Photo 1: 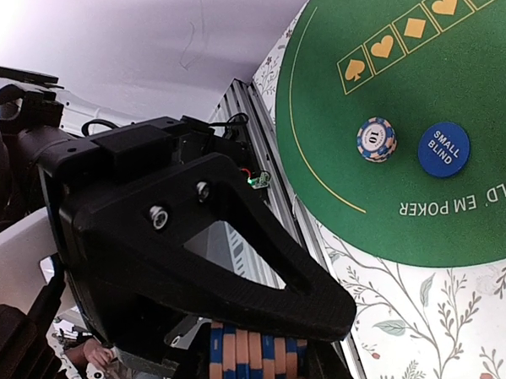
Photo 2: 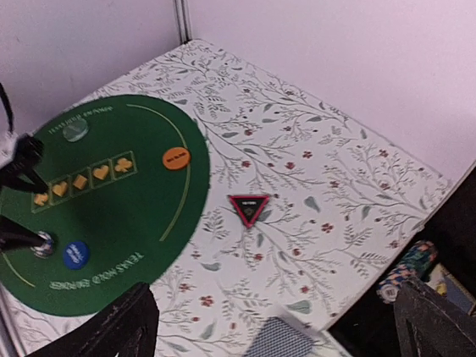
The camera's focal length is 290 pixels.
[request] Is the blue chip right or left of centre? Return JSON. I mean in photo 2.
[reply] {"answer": "left"}
